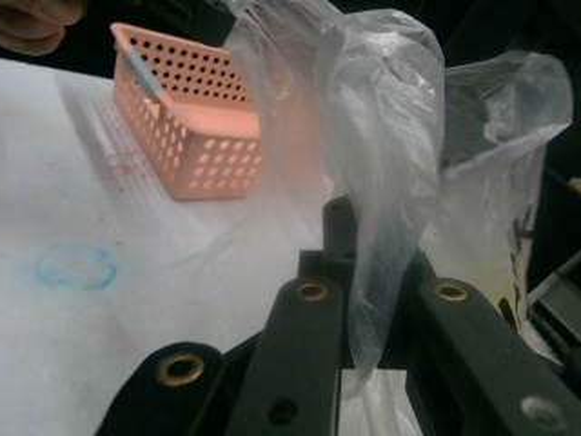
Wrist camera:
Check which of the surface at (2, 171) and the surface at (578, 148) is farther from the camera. surface at (578, 148)
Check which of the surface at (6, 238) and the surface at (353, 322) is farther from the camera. surface at (6, 238)
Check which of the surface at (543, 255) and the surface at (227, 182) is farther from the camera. surface at (543, 255)
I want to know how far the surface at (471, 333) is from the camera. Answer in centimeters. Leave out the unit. 5.9
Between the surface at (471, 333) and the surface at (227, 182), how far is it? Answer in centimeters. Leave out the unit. 35.4
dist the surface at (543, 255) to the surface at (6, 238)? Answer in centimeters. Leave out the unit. 171.5
